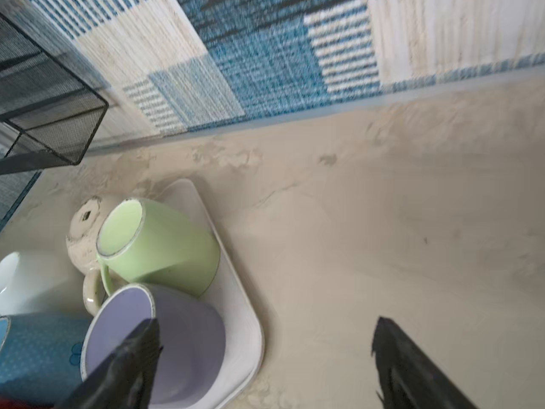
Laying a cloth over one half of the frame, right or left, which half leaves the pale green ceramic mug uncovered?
right
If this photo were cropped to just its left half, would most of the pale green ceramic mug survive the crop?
yes
